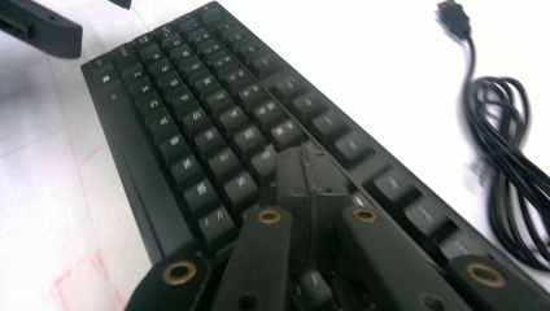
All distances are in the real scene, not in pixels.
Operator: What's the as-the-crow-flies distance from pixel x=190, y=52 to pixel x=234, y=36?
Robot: I'd say 3.5 cm.
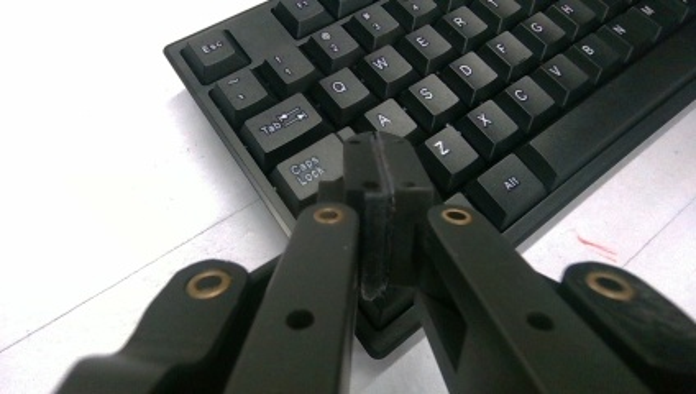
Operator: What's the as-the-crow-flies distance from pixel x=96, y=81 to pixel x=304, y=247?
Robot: I'd say 13.0 cm.
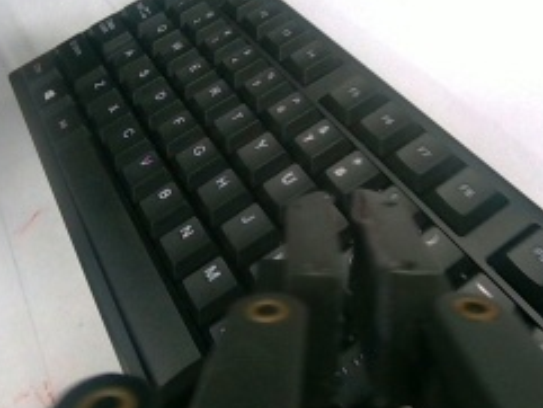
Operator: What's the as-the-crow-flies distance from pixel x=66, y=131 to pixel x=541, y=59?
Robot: I'd say 19.8 cm.
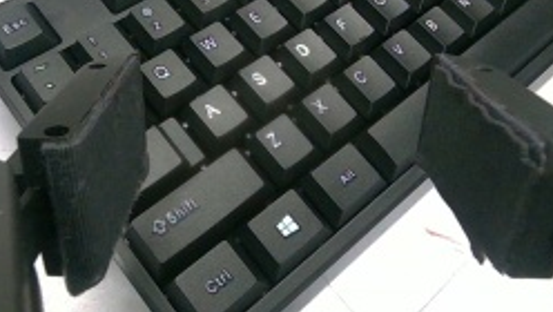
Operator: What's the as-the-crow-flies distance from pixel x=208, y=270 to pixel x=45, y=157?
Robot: I'd say 6.3 cm.
